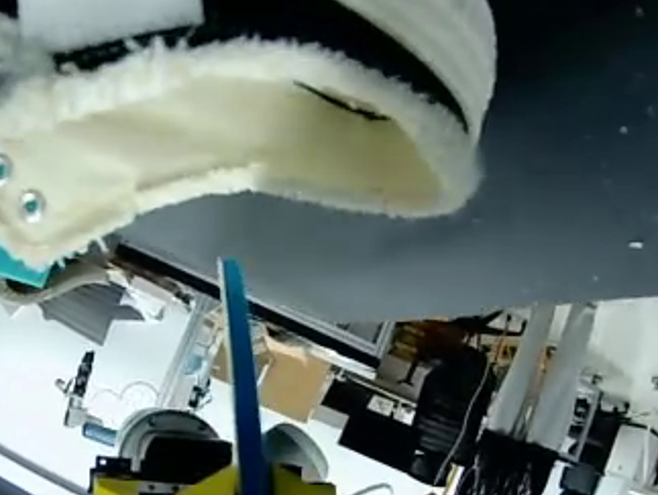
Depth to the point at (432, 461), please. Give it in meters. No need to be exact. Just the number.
2.2

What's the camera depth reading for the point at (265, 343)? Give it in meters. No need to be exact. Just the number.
1.6

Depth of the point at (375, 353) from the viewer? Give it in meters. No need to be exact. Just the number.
1.4

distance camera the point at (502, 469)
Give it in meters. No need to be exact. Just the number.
1.5

